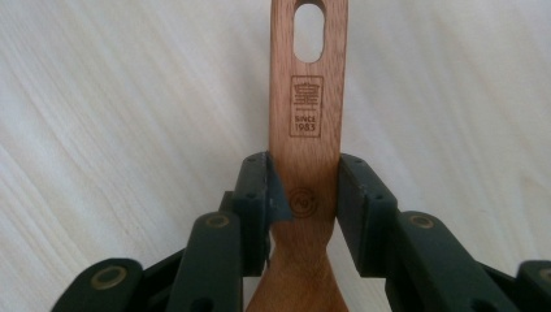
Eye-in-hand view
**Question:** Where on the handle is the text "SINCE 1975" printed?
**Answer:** The text actually reads "SINCE 1983", and it is in a rectangular mark below the hole in the handle.

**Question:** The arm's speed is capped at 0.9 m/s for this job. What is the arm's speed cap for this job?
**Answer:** The arm's speed cap is 0.9 m/s.

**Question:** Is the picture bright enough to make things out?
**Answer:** Yes, the light is soft and even enough to see things clearly, though the image is slightly soft and low in resolution.

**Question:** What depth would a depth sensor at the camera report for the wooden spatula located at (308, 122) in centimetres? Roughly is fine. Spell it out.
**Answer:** Nine centimetres

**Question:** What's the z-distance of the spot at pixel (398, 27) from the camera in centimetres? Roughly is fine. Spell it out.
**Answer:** Fourteen centimetres

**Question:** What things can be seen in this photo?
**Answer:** A brown wooden utensil that looks like a spatula, two black gripper fingers and a pale surface with a wood-grain pattern.

